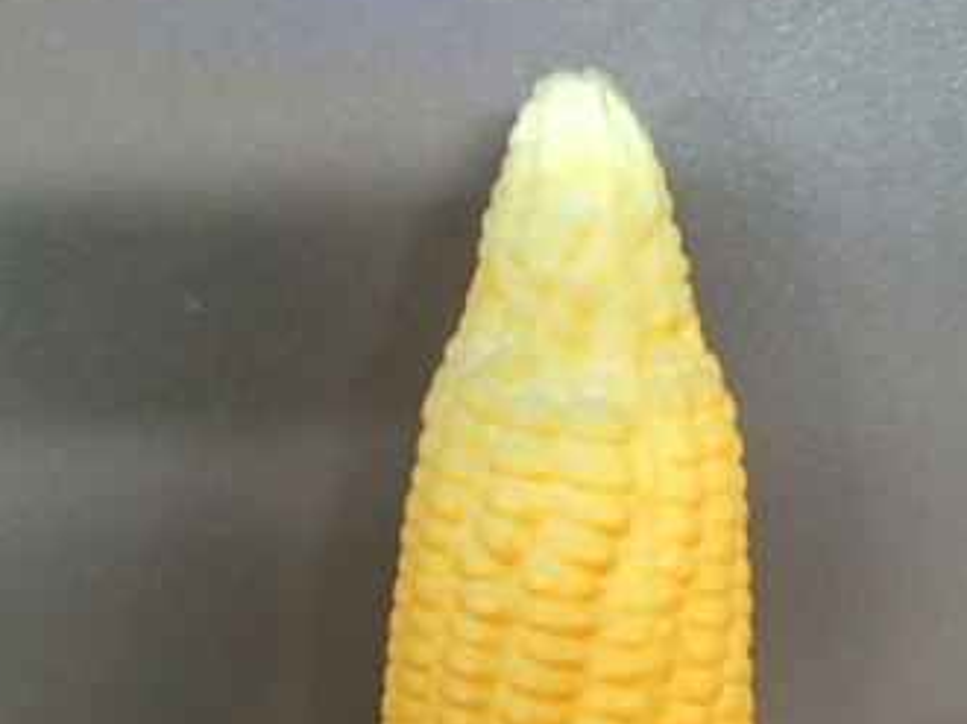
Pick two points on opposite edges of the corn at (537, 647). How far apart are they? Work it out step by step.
Actual span ≈ 4.1 cm
Edges: (391, 647), (748, 647)
Span in the image = 748 - 391 = 357 px
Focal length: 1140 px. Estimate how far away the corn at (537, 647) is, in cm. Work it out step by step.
Distance from the camera = focal length · actual span / span in the image = 1140 · 4.1 / 357 = 13.1 cm
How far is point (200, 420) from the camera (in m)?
0.15
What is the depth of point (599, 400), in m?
0.12
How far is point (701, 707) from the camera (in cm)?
12.7
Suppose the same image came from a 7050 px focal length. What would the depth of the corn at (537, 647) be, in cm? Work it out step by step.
Distance from the camera = focal length · actual span / span in the image = 7050 · 4.1 / 357 = 81.0 cm
